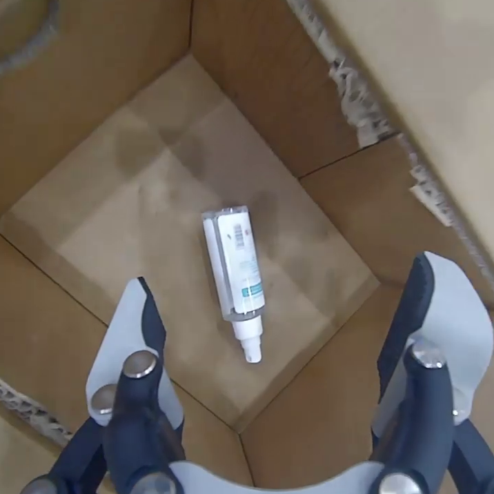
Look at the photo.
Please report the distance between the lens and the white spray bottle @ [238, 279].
28.0 centimeters

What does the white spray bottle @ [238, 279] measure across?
3.9 centimeters

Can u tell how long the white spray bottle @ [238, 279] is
14.0 centimeters

